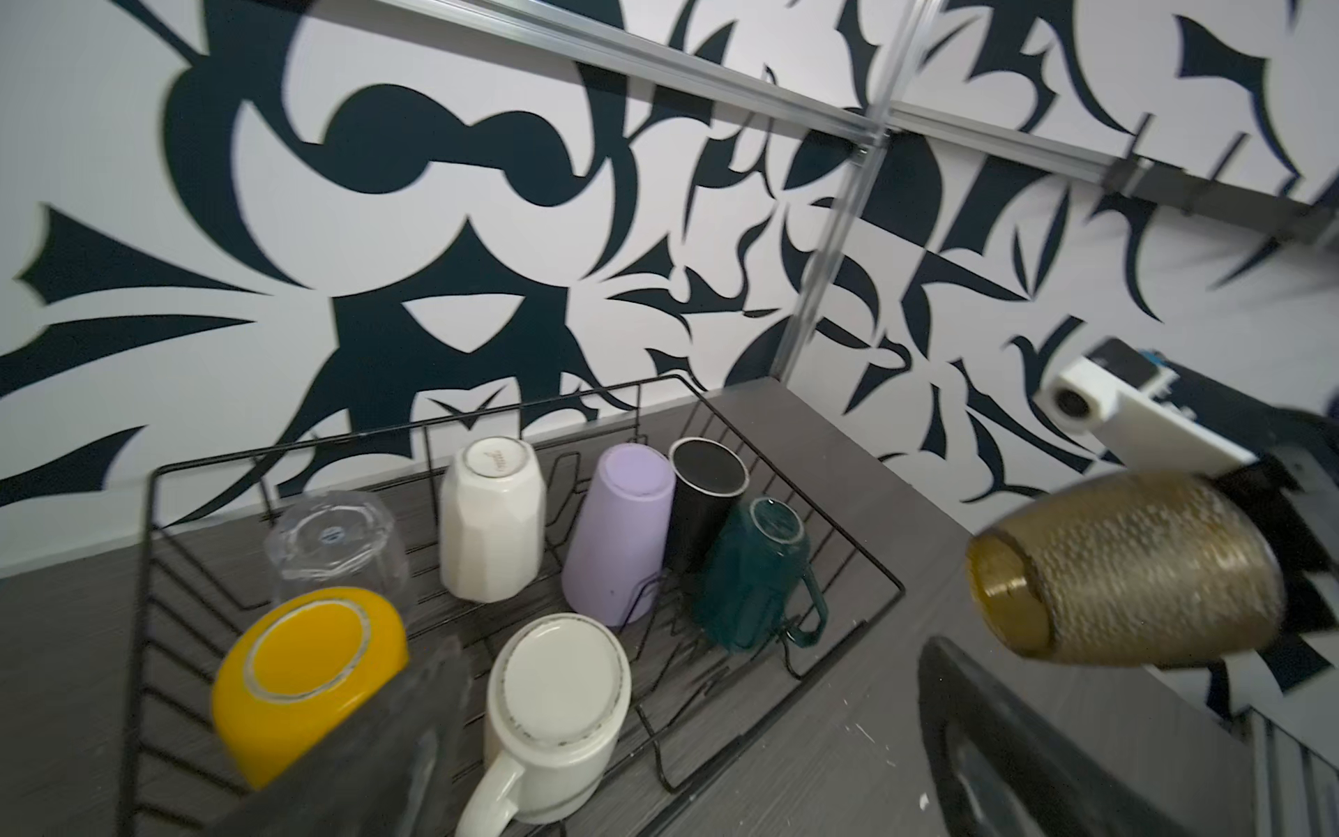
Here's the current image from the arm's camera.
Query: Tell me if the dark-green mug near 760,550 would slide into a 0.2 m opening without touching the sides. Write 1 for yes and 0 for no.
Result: 1
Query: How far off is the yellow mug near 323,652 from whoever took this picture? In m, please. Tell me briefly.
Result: Maybe 0.233 m.
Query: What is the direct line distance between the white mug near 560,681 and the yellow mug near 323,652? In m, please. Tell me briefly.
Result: The distance is about 0.120 m.
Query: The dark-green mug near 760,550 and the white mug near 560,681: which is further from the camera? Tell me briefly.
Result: the dark-green mug
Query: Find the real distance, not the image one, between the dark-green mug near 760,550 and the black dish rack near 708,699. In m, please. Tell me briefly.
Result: Approximately 0.141 m.
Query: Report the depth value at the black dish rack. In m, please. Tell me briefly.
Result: 0.399 m or so.
